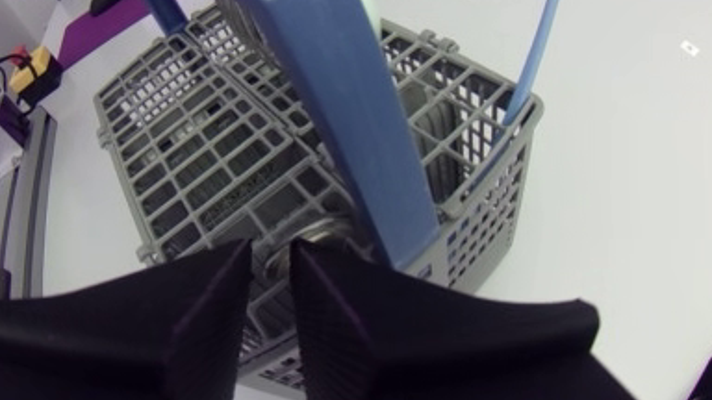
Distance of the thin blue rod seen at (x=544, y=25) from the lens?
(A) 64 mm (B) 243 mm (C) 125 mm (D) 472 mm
C

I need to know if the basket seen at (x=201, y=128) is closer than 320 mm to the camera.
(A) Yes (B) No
A

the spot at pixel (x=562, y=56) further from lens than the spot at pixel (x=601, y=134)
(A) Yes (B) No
A

